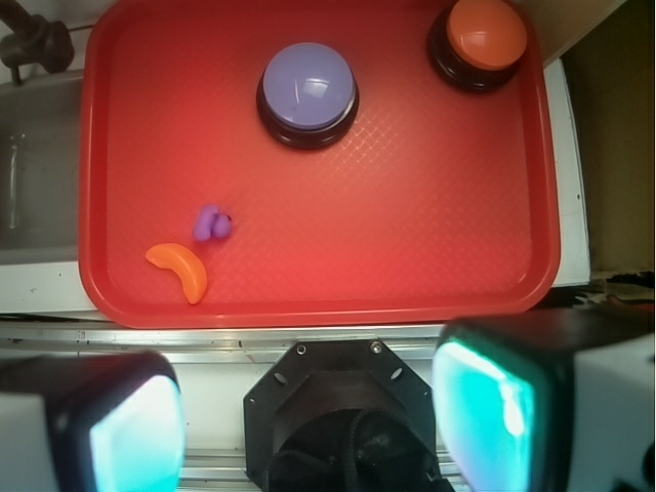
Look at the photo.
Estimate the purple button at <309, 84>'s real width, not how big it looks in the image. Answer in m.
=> Around 0.070 m across.
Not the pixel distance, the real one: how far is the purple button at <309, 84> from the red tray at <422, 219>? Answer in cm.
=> 14.7 cm
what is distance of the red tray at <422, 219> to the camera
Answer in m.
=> About 0.296 m.
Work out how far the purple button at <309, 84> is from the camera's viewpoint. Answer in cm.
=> The depth is 26.1 cm.
